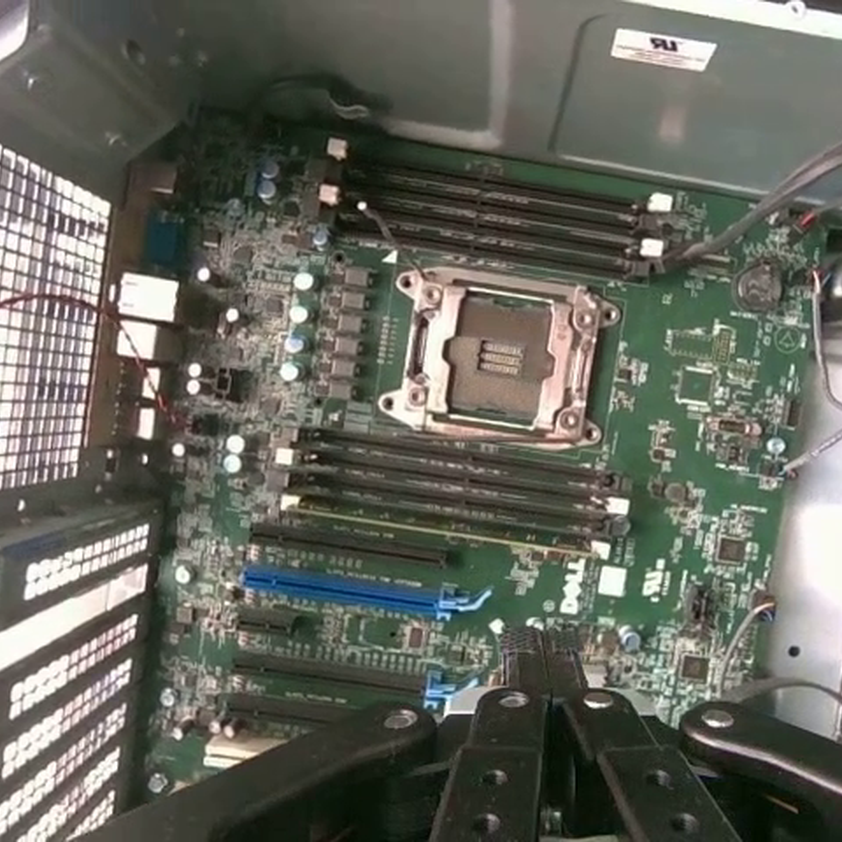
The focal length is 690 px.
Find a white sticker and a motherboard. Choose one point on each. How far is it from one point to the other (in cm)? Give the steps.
White sticker: pixel (635, 44), depth ≈ 21.1 cm
Motherboard: pixel (467, 425), depth ≈ 32.0 cm
Gap across the image ≈ 13.1 cm
Depth gap = 32.0 − 21.1 = 10.9 cm
Total distance = √(gap across the image² + depth gap²) = √(13.1² + 10.9²) = 17.0 cm
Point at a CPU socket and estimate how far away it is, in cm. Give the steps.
Pixel: (499, 369)
Opposite edges: (410, 346), (592, 372)
Size in the image = √((592 − 410)² + (372 − 346)²) = 184 px
Actual size ≈ 8.4 cm
Distance = focal length × actual size ÷ size in the image = 690 × 8.4 ÷ 184 = 31.5 cm
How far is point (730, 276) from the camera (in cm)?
32.4
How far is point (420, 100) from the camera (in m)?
0.286
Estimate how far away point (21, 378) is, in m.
0.240
